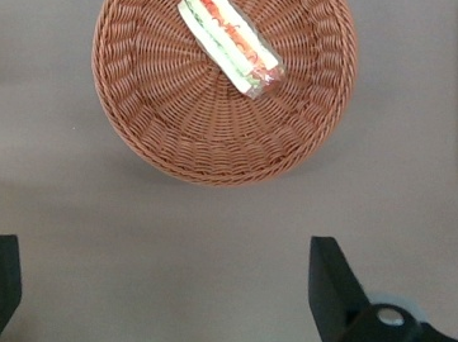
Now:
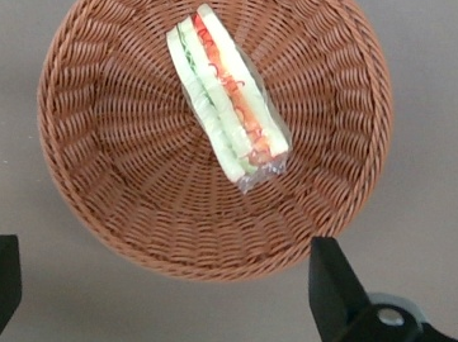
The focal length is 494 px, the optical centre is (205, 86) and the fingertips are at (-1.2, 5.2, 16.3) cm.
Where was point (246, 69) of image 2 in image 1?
[240, 16]
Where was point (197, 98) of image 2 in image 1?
[208, 43]
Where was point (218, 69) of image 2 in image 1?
[219, 20]
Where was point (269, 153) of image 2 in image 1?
[266, 69]
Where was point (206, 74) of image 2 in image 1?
[211, 26]
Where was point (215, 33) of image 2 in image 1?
out of view
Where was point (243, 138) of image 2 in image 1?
[245, 62]
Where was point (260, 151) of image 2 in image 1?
[259, 68]
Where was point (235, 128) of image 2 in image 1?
[239, 57]
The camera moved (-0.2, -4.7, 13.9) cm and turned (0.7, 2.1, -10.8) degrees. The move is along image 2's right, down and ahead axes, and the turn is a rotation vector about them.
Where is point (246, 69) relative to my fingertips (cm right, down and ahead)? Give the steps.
In image 1: (240, 16)
Lens distortion: small
With the camera's turn undone = (240, 16) rotated by (-0.7, -2.1, 10.8) degrees = (234, 28)
Shift in y = 28 - 69 = -41 px
Pixels from centre = 28 - 86 = -58 px
Depth = (focal length * move down - pixels from centre * move ahead) / shift = (494 * (-4.7) - (-58) * 13.9) / (-41) = (-2321.8 - (-806.2)) / (-41) = -1515.6 / (-41) = 37.0 cm
Right of the camera = (x - centre x) * depth / focal length = (246 - 205) * 37.0 / 494 = 3.1 cm
Down from the camera = (y - centre y) * depth / focal length = (69 - 86) * 37.0 / 494 = -1.3 cm
From the fingertips = (right, down, depth) - fingertips = (3.1, -1.3, 37.0) - (-1.2, 5.2, 16.3) = (4.3, -6.5, 20.7) cm
Would the fingertips close on that exact spot? no
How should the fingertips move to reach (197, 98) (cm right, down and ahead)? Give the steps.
In image 1: (208, 43)
Lens distortion: small
With the camera's turn undone = (208, 43) rotated by (-0.7, -2.1, 10.8) degrees = (197, 49)
Shift in y = 49 - 98 = -49 px
Pixels from centre = 49 - 86 = -37 px
Depth = (focal length * move down - pixels from centre * move ahead) / shift = (494 * (-4.7) - (-37) * 13.9) / (-49) = (-2321.8 - (-514.3)) / (-49) = -1807.5 / (-49) = 36.9 cm
Right of the camera = (x - centre x) * depth / focal length = (197 - 205) * 36.9 / 494 = -0.6 cm
Down from the camera = (y - centre y) * depth / focal length = (98 - 86) * 36.9 / 494 = 0.9 cm
From the fingertips = (right, down, depth) - fingertips = (-0.6, 0.9, 36.9) - (-1.2, 5.2, 16.3) = (0.6, -4.3, 20.6) cm
Would the fingertips close on that exact spot? no
